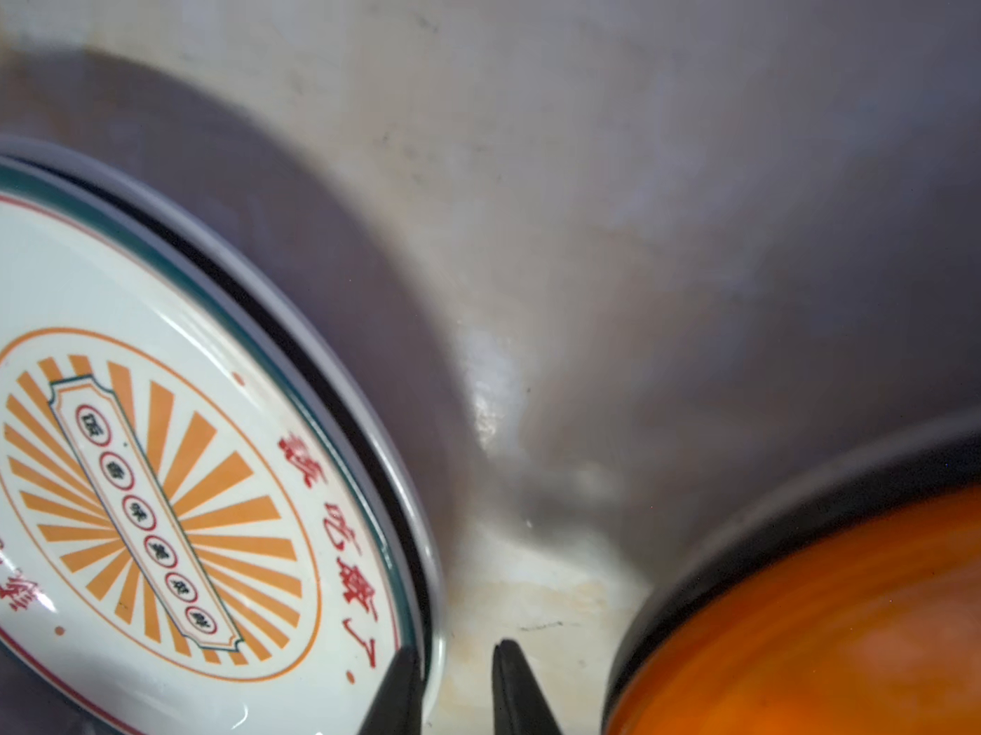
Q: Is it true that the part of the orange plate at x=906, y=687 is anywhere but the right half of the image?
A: No.
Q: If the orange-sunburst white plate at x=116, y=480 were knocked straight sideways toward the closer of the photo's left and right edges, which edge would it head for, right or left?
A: Left.
